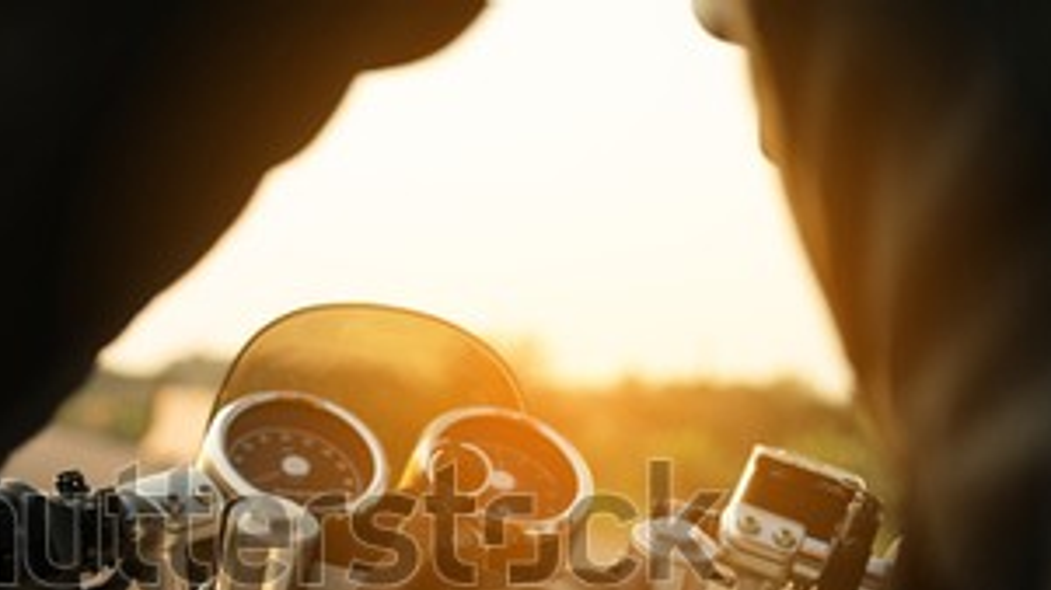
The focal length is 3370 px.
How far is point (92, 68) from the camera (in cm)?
108.4
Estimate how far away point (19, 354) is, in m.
1.147
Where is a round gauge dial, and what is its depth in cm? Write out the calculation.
Position in the image: (504, 466)
Endpoints: (424, 438), (588, 493)
Apparent span = √((588 - 424)² + (493 - 438)²) = 173 px
Actual span ≈ 8.6 cm
Distance from the camera = focal length · actual span / apparent span = 3370 · 8.6 / 173 = 167.5 cm
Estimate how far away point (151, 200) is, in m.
1.128
